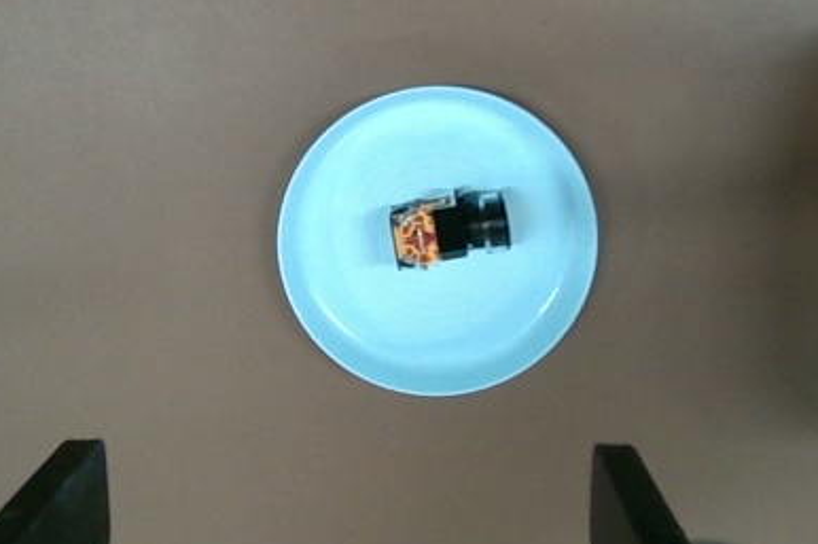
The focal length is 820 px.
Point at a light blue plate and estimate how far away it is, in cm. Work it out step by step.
Pixel: (458, 327)
Endpoints: (278, 241), (596, 241)
Size in the image = 596 − 278 = 318 px
Physical size ≈ 18.6 cm
Distance = focal length × physical size / size in the image = 820 × 18.6 / 318 = 48.0 cm
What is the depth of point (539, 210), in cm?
48.6
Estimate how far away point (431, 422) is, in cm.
51.9
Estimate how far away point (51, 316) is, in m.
0.507
